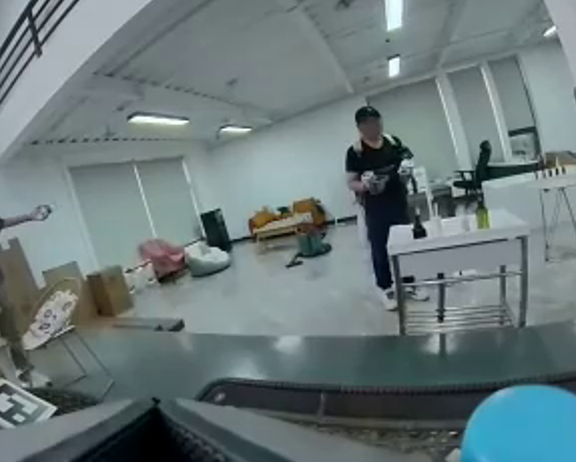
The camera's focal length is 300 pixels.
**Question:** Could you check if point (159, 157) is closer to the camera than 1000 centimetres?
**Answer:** yes

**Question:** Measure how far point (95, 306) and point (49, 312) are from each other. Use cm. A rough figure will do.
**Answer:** roughly 246 centimetres

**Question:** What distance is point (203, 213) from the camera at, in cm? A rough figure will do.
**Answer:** It's about 584 centimetres away.

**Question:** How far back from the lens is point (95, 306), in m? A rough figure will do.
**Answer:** 3.51 metres.

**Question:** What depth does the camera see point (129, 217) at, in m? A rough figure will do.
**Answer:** Its depth is about 4.67 metres.

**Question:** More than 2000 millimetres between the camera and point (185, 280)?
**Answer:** yes

